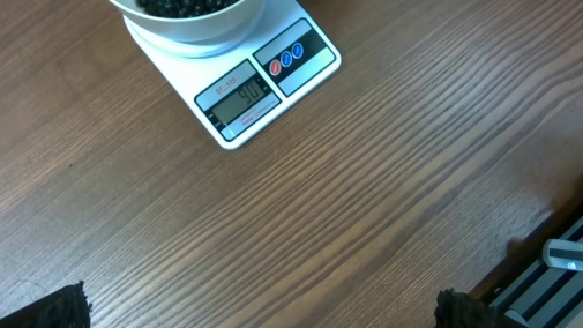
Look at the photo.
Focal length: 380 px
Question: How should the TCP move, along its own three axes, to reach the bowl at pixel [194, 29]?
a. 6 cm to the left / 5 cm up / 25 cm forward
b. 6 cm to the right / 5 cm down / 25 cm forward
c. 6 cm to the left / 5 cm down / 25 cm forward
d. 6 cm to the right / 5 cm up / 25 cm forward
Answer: a.

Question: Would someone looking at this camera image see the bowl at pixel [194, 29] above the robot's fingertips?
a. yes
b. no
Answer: a.

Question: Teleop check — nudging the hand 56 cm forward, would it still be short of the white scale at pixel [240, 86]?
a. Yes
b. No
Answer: b.

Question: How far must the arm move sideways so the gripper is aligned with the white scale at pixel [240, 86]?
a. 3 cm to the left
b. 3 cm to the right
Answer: a.

